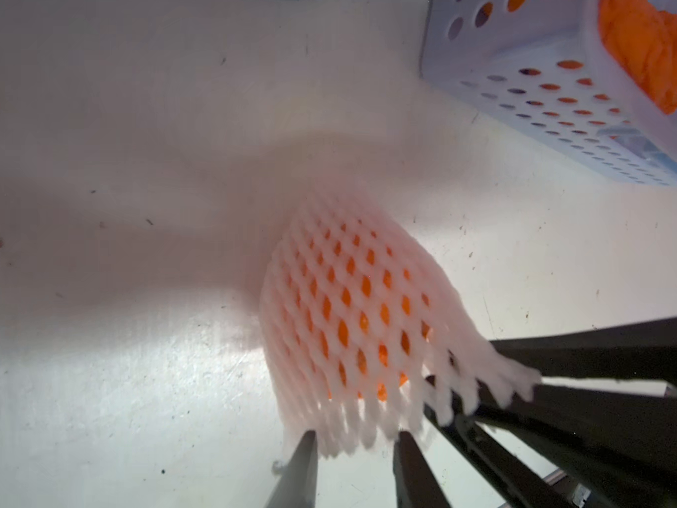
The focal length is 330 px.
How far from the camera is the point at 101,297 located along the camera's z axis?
0.385 feet

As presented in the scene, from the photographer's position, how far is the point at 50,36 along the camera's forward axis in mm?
100

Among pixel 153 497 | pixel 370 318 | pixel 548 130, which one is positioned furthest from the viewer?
pixel 548 130

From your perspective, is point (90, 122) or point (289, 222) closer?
point (90, 122)

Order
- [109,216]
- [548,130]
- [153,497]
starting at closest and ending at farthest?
[109,216] < [153,497] < [548,130]

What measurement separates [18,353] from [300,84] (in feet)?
0.422

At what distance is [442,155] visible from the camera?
179 mm

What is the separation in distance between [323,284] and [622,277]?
1.218ft

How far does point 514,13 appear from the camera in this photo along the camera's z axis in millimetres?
118

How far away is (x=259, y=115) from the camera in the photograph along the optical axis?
0.130 meters

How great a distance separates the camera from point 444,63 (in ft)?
0.481

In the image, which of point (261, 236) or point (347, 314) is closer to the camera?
point (347, 314)

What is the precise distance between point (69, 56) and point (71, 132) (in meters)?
0.020

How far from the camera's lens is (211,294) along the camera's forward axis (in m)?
0.134

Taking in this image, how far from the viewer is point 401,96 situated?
15.9cm

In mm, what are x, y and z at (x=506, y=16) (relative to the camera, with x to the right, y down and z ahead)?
(62, -81, 120)

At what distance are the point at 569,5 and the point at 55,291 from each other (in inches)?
7.14

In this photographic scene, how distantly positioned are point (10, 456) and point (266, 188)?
120mm

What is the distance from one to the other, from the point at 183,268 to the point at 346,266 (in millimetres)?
65

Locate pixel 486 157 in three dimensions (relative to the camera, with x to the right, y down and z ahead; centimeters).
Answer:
(8.9, -5.4, 19.6)

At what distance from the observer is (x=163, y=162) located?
11.8cm

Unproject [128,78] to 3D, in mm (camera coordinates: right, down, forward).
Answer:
(-65, -51, 110)

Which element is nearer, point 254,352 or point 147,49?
point 147,49
